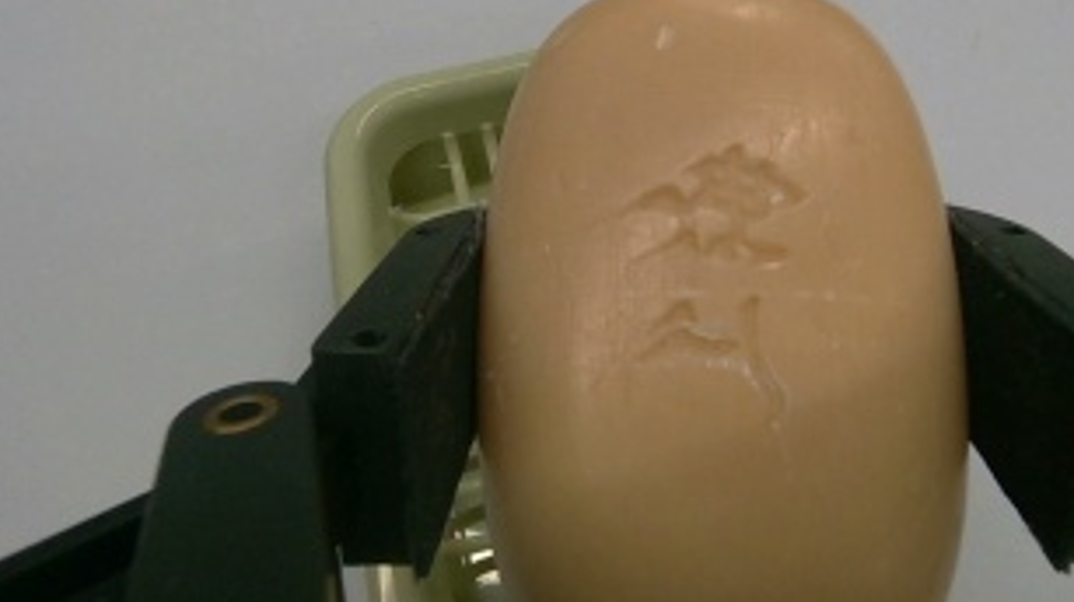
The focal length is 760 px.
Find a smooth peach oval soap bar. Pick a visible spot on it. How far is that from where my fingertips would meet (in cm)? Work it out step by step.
Where the fingertips would meet: pixel (698, 267), depth ~ 11.4 cm
Smooth peach oval soap bar: pixel (722, 425), depth ~ 7.1 cm
Forward = object depth - fingertip depth = 7.1 - 11.4 = -4.3 cm
Right of the fingertips ~ -0.1 cm
Down from the fingertips ~ 1.2 cm
Straight-line distance = sqrt(forward**2 + right**2 + down**2) = sqrt((-4.3)**2 + (-0.1)**2 + 1.2**2) = 4.5 cm
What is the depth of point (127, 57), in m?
0.210
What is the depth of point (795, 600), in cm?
7.0
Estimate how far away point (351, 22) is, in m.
0.216
